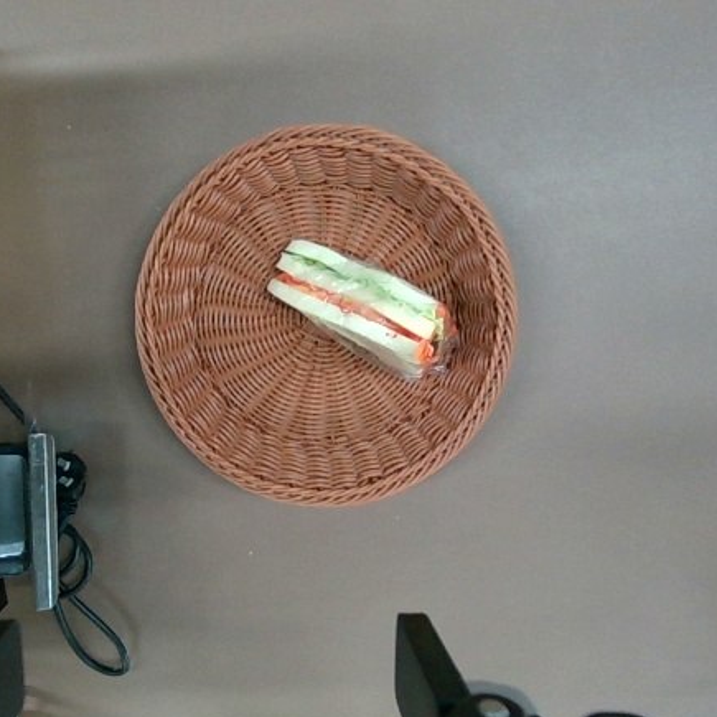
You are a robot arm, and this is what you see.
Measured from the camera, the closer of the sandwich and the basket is the sandwich.
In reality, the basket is 29 cm wide.
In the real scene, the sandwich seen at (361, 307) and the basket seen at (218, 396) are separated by 16 cm, point to point.
